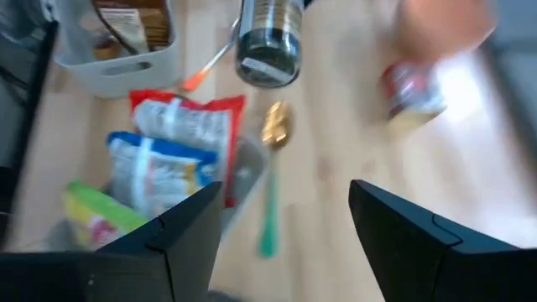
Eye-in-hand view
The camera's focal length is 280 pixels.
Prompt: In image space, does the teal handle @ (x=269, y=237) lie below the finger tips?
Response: yes

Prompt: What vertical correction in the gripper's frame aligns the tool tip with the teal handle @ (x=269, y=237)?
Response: 16.7cm down

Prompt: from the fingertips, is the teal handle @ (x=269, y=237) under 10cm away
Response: no

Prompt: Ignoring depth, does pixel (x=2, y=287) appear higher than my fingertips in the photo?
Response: no

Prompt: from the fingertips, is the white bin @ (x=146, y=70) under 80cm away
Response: yes

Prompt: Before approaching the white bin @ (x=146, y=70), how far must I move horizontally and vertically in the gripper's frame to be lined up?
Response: 16.3cm left / 2.7cm up

